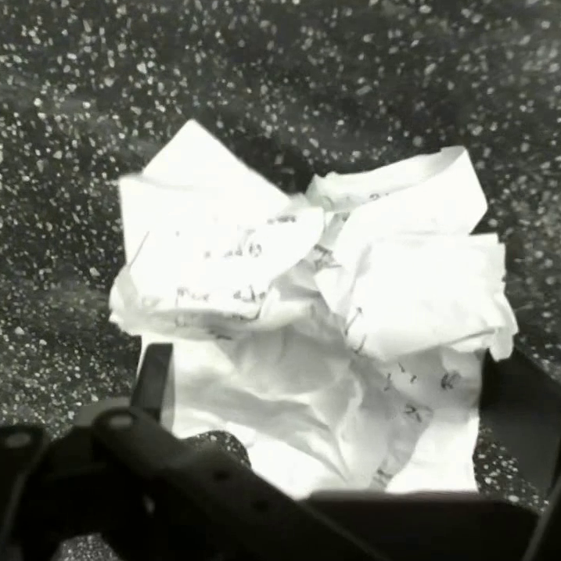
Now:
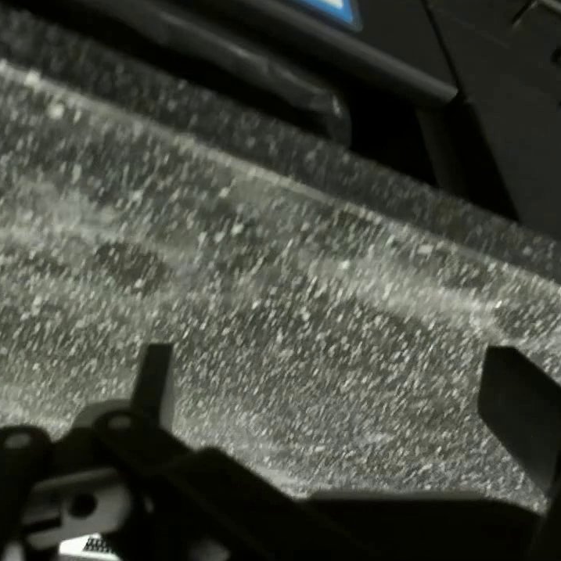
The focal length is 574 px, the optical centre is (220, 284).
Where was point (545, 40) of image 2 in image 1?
out of view
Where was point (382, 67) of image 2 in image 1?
out of view
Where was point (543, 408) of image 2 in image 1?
on the gripper
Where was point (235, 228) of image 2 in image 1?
out of view
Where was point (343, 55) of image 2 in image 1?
out of view
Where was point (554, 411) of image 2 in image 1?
on the gripper
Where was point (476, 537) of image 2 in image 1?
on the gripper
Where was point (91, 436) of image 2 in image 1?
on the gripper
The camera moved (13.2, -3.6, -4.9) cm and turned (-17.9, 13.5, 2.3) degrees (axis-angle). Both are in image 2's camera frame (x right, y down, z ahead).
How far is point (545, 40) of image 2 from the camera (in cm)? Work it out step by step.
In image 1: out of view, so can't triangulate
Depth ≈ 52.0 cm
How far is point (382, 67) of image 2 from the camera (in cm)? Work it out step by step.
In image 1: out of view, so can't triangulate
Depth ≈ 35.5 cm
